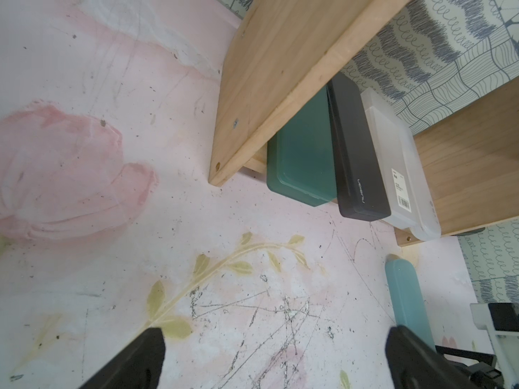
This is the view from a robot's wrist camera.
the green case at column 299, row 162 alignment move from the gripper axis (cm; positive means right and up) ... (2.2, 2.3)
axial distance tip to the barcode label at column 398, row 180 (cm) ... 25.3
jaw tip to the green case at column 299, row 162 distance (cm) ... 15.1
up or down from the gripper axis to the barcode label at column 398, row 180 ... down
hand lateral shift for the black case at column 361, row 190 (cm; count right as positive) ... 9.5
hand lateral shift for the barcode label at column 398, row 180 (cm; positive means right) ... 17.4
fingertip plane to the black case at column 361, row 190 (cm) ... 18.1
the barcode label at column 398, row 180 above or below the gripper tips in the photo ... above
